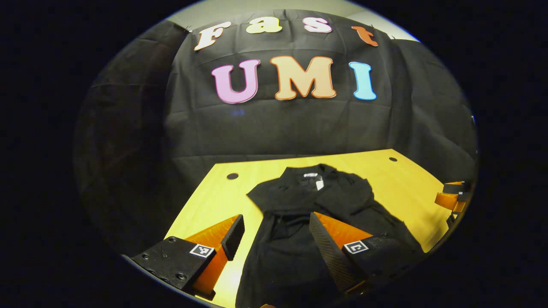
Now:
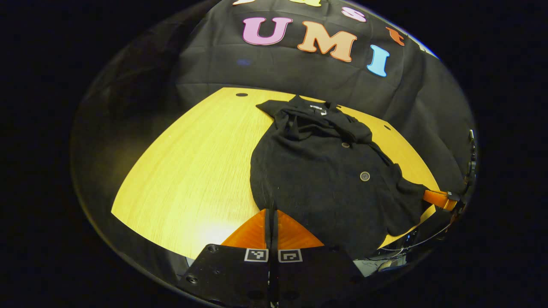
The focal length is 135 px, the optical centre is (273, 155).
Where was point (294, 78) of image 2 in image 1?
[284, 136]
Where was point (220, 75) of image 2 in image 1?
[211, 146]
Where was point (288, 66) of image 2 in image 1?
[273, 125]
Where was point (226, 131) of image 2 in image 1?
hidden
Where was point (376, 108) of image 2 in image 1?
[377, 139]
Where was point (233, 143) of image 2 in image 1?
hidden
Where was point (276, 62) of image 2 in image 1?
[259, 123]
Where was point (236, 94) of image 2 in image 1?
[227, 176]
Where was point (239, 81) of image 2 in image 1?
[230, 149]
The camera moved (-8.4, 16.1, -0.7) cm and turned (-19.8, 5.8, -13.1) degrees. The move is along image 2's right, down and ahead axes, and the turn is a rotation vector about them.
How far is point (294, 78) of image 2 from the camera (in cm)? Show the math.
In image 1: (284, 136)
Lens distortion: too large to triangulate
Estimated depth ≈ 67.7 cm
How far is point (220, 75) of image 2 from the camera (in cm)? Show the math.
In image 1: (211, 146)
Lens distortion: too large to triangulate
Estimated depth ≈ 66.7 cm
